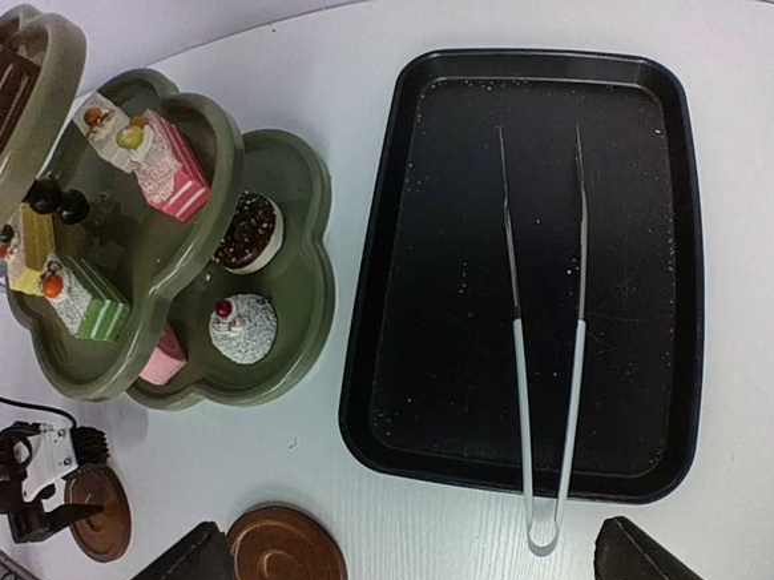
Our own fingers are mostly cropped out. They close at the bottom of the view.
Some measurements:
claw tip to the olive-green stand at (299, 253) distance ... 30.0 centimetres
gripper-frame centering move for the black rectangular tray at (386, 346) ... 1.9 centimetres left, 7.8 centimetres down
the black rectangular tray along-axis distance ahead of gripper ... 23.0 centimetres
